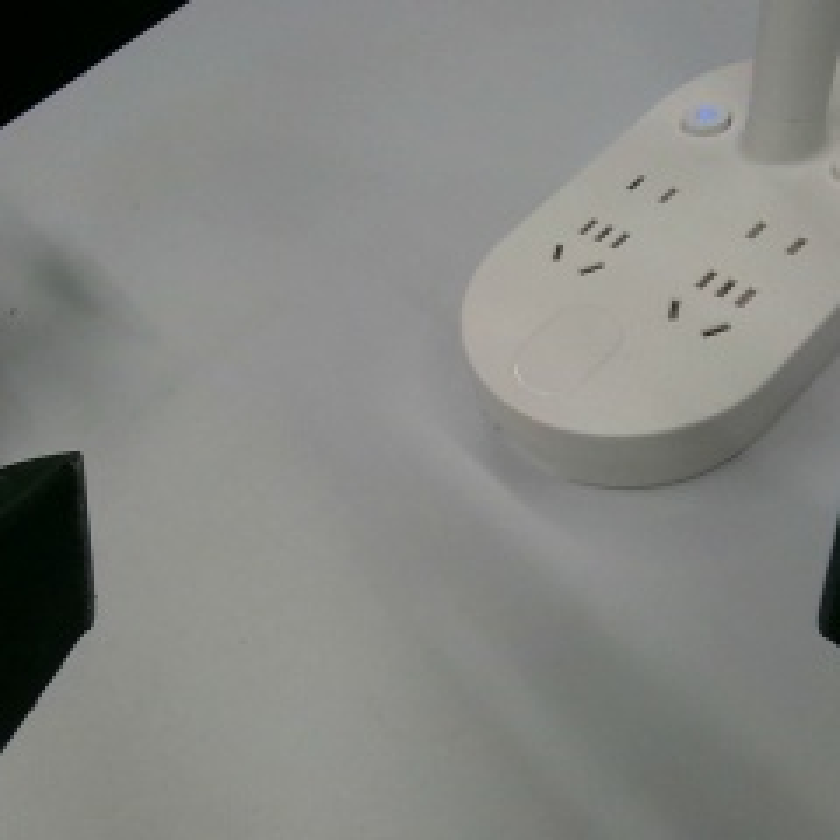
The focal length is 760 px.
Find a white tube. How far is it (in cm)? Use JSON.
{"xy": [796, 92], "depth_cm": 21.9}
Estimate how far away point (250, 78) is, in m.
0.43
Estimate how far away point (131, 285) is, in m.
0.36
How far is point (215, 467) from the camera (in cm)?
28.0
